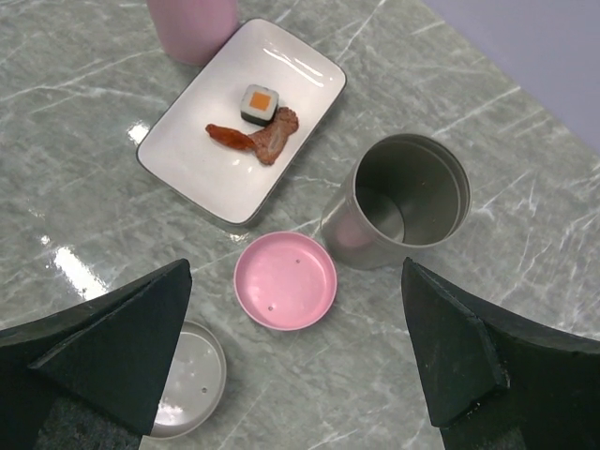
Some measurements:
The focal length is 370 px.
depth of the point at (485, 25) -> about 0.521 m
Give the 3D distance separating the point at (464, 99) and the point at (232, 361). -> about 0.465 m
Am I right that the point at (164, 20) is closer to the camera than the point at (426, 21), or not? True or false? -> true
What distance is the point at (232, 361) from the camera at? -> about 0.404 m
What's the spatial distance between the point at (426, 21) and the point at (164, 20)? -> about 0.373 m
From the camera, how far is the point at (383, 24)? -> about 0.535 m
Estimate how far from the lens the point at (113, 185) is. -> about 0.431 m
